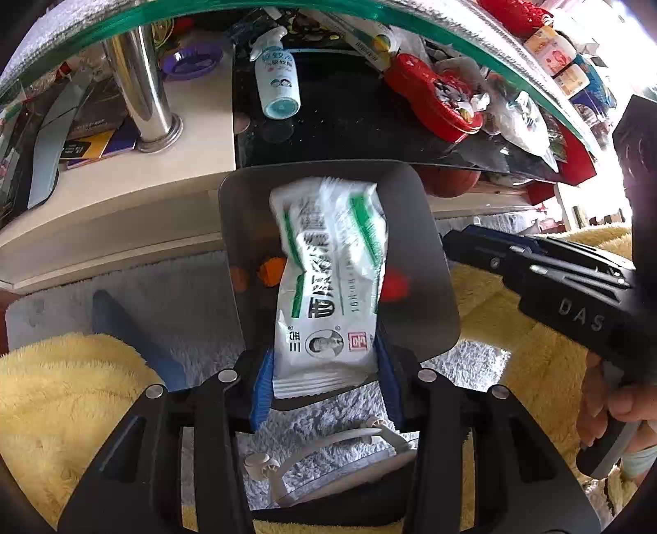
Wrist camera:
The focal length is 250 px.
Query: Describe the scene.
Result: A black gripper with blue-edged fingers reaches toward a mostly white and green packet lying on a dark bin. Above it is a cluttered table with a glass shelf, bottles and a red container. Fluffy yellow fabric lies on both sides, and a hand is visible at the right.
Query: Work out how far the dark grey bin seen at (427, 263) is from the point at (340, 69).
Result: Around 283mm.
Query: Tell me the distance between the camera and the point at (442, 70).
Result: Around 288mm.
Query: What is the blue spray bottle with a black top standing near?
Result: The spray bottle's top is white, not black, and it is near the metal post on the dark surface.
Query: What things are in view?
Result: Snack packet, dark bin, gripper, spray bottle, red container, yellow fabric, cluttered shelf
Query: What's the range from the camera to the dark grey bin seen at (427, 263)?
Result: Around 219mm.
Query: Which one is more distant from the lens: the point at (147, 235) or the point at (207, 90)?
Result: The point at (147, 235).
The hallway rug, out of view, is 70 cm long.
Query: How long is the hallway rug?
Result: 70 cm
